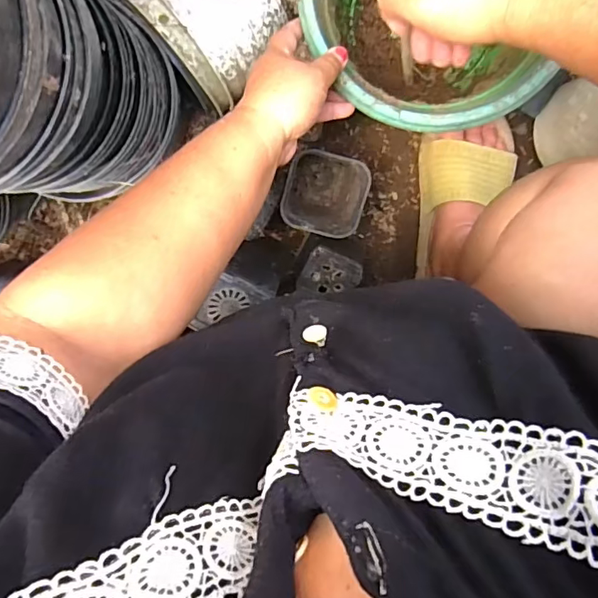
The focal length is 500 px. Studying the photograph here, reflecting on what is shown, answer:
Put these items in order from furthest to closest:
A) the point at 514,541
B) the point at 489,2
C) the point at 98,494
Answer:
the point at 489,2
the point at 98,494
the point at 514,541

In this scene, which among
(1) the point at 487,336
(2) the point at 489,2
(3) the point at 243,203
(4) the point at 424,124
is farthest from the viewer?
(4) the point at 424,124

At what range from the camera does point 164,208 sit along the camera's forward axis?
1.029 feet

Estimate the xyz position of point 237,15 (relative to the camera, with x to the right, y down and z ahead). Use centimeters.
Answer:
(-5.9, -27.3, 45.6)

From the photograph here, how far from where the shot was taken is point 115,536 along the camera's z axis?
0.176 m

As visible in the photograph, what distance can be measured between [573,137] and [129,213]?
43.2 centimetres

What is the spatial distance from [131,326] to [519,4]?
288 mm

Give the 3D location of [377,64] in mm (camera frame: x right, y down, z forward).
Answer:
(90, -272, 552)

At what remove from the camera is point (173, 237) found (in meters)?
0.311

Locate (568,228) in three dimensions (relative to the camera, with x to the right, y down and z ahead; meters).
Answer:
(0.129, -0.035, 0.235)

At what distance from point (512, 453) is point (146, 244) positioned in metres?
0.222

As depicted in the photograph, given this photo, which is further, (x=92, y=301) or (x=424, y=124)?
(x=424, y=124)

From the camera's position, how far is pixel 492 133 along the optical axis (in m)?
0.562

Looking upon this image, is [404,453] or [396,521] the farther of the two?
[404,453]

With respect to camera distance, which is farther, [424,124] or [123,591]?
[424,124]

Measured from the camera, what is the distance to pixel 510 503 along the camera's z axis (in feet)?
0.540

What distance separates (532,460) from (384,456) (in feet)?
0.166

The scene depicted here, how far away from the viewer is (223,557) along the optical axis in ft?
0.605

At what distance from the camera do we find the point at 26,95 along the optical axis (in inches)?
10.64

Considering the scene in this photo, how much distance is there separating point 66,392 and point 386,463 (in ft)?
0.527

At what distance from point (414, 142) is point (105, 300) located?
0.442 metres

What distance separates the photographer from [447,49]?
360 mm

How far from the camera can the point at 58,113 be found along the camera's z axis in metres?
0.305
